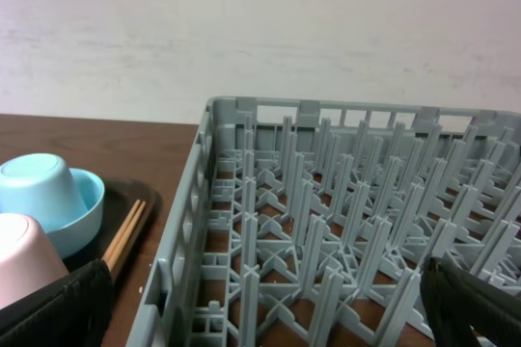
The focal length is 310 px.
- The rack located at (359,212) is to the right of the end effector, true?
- Yes
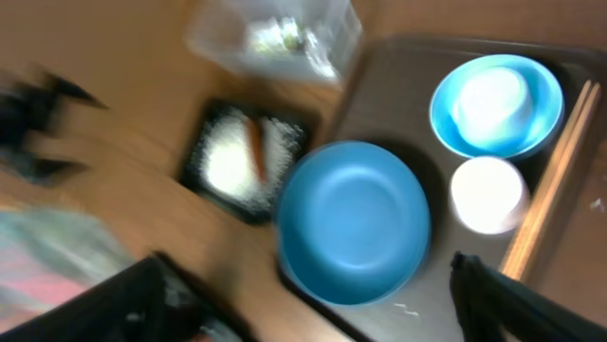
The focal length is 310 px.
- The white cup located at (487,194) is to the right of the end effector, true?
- Yes
